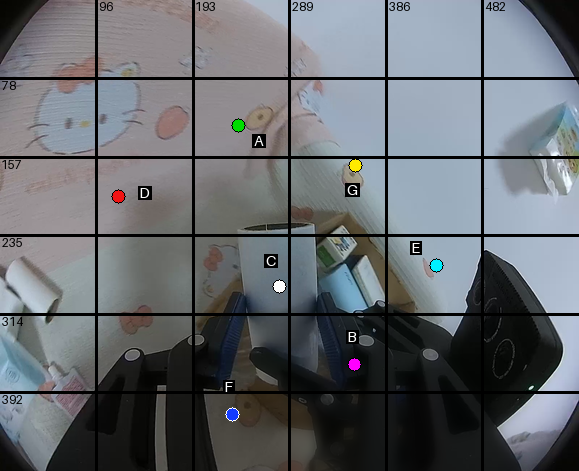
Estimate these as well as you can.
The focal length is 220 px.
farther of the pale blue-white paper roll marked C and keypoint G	keypoint G
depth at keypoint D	11.7 inches
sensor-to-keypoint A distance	17.0 inches
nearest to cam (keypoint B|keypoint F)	keypoint B
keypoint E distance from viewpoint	17.5 inches
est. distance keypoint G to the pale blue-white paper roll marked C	16.4 inches
